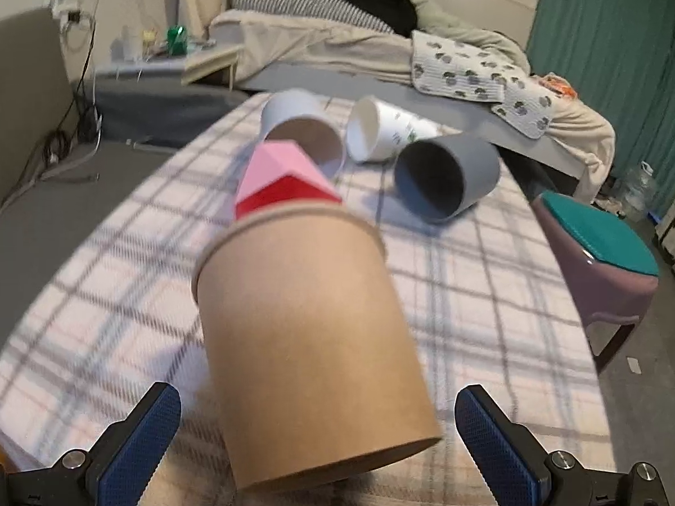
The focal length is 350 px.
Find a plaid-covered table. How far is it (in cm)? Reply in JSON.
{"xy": [486, 308], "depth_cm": 22.3}
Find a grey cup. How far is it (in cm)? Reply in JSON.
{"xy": [446, 177], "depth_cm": 31.0}
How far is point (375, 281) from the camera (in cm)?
12.0
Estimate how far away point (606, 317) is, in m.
0.43
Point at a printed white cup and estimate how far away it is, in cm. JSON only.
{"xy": [384, 131], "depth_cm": 30.6}
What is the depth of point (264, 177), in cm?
18.7
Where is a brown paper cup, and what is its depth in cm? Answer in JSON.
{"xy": [313, 350], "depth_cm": 9.9}
